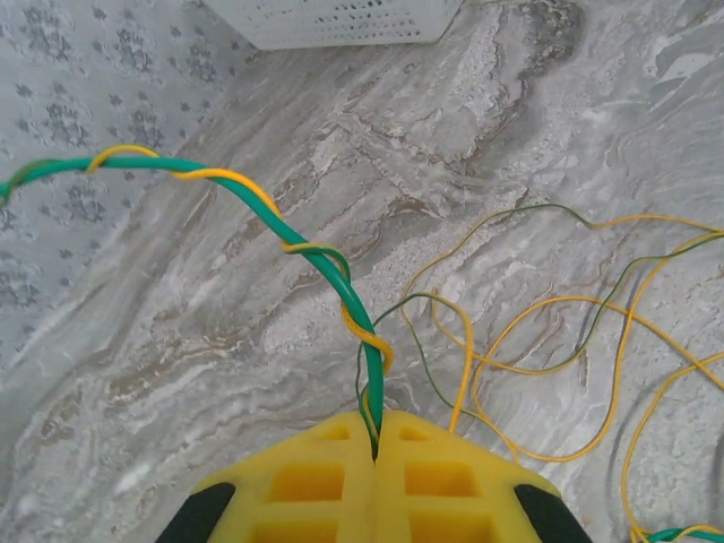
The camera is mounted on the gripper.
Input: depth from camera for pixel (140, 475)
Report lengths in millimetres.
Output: 326 mm
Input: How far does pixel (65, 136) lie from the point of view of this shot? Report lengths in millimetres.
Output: 475 mm
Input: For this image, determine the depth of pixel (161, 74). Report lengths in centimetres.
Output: 53.8 cm
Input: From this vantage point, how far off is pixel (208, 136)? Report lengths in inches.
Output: 21.2 in
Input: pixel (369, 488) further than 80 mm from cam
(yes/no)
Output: No
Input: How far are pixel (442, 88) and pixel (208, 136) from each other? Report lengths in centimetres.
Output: 29.3 cm
